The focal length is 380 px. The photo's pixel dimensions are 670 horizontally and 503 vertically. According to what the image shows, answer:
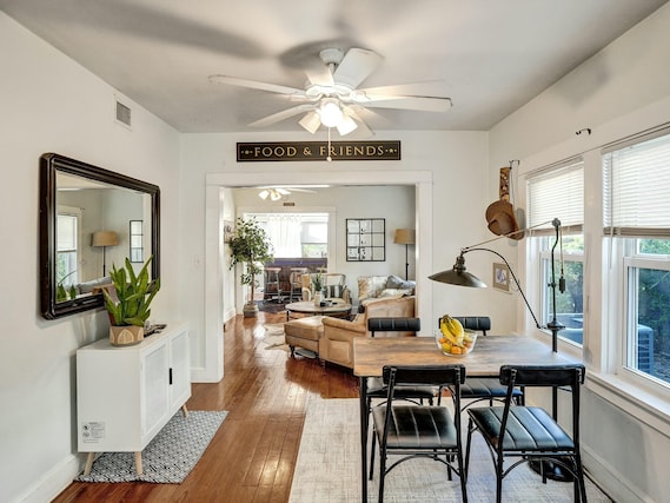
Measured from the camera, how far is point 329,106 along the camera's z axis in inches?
85.8

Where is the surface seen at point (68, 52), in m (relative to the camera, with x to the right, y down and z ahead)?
(-1.57, -1.17, 2.27)

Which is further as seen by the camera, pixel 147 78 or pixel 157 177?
pixel 157 177

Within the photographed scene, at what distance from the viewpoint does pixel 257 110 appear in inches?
126

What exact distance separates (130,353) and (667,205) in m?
3.00

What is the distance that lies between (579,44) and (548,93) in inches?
25.1

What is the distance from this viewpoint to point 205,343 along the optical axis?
396 cm

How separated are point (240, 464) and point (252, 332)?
3734 millimetres

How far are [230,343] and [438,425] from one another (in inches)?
162

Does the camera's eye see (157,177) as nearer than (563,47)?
No

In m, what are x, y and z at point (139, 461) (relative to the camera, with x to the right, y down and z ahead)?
(-1.22, 1.31, 2.39)

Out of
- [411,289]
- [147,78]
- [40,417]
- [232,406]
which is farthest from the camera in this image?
[411,289]

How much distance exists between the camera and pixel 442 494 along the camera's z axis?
217 centimetres

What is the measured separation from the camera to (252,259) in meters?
7.18

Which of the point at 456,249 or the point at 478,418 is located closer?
the point at 478,418

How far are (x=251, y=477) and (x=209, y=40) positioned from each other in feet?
8.50

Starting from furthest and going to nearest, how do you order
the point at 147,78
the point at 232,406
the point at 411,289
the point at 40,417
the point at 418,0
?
the point at 411,289
the point at 232,406
the point at 147,78
the point at 40,417
the point at 418,0

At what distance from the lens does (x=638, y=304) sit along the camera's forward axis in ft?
6.81

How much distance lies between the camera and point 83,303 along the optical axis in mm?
2422

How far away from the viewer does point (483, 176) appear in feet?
12.8

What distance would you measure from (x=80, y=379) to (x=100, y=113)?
1758 mm

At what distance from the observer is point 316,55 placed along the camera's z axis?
2.28 m

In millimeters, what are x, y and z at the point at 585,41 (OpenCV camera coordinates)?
(1383, -1155, 2086)
